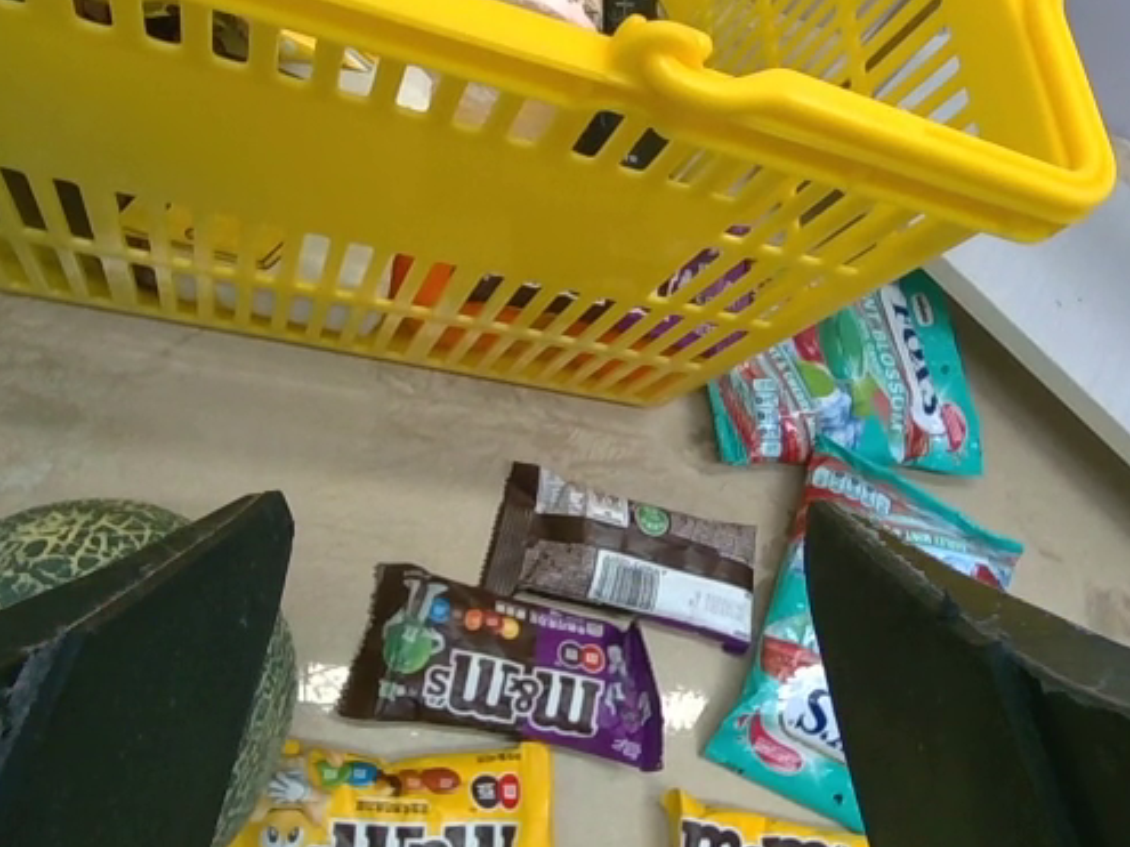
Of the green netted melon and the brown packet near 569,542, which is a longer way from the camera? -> brown packet
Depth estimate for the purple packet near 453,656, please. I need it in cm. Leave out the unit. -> 34.9
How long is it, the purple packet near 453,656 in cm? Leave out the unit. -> 12.2
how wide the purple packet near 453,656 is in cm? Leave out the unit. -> 5.1
